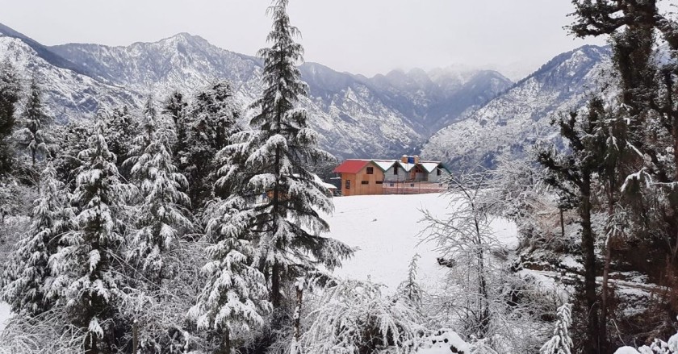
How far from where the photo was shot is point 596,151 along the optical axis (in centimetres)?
948

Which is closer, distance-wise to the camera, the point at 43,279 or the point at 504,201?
the point at 504,201

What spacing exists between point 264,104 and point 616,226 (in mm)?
10312

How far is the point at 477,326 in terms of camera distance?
8.30 meters

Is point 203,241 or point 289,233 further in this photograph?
point 203,241

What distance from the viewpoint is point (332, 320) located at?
6.03 metres

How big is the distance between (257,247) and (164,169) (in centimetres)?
463

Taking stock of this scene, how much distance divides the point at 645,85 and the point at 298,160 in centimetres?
1005

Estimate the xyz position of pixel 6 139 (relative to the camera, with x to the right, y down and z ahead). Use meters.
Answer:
(-15.84, -1.77, 18.28)

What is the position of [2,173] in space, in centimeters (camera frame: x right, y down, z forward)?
(-1611, -15, 1838)

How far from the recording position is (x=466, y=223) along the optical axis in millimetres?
8969

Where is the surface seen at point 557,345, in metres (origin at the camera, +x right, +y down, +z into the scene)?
(2.59, 2.00, 4.55)

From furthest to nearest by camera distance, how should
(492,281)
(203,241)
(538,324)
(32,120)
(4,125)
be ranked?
(32,120) > (4,125) > (203,241) > (538,324) > (492,281)

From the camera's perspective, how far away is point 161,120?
49.1 feet

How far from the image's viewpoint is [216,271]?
34.7 ft

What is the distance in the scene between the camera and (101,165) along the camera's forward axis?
11.8 metres

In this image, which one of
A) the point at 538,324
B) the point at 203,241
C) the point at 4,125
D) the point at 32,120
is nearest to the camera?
the point at 538,324

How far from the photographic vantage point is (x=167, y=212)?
1373 centimetres

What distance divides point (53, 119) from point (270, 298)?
2552 cm

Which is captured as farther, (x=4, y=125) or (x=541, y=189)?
(x=4, y=125)

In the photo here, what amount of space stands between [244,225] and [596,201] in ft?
32.0

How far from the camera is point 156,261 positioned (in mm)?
13086

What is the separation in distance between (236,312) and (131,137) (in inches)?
556
